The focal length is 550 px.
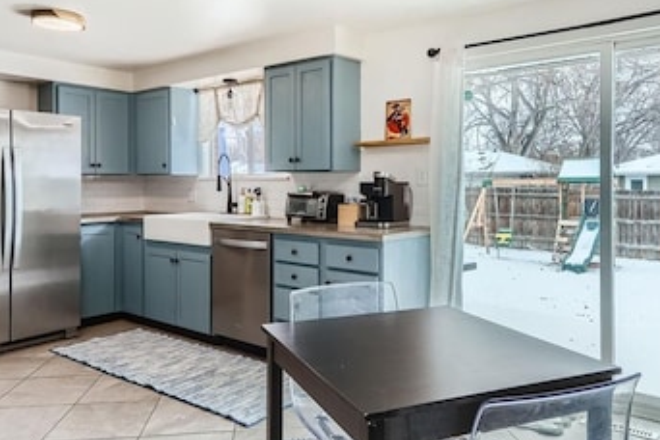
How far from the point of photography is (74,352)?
3.97 metres

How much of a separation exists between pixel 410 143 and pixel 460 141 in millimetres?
417

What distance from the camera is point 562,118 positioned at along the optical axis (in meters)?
3.14

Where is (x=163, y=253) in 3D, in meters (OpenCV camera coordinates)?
(-1.35, 0.26, 4.48)

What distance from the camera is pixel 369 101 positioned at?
3940 millimetres

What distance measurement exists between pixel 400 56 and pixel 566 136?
1266 millimetres

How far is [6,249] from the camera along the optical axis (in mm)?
3934

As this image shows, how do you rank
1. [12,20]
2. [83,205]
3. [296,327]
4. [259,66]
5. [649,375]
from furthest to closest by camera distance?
[83,205], [259,66], [12,20], [649,375], [296,327]

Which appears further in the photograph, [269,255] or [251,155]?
[251,155]

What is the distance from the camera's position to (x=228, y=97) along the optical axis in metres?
4.93

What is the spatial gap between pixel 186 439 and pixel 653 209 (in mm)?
2625

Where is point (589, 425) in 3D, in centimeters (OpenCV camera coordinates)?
(58, 45, 124)

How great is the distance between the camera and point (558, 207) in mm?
3176

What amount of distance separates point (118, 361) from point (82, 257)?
3.87 feet

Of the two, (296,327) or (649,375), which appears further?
(649,375)

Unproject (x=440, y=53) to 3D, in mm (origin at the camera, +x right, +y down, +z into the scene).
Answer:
(715, -1079, 3435)

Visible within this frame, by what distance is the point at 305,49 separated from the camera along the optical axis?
3.87 m

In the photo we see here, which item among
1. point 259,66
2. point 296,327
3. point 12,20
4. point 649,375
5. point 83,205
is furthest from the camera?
point 83,205

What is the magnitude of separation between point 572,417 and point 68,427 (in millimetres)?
2491

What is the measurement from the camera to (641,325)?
116 inches

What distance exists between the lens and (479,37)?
338 centimetres

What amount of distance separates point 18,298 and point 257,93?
7.91 feet

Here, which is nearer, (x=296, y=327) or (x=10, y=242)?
(x=296, y=327)
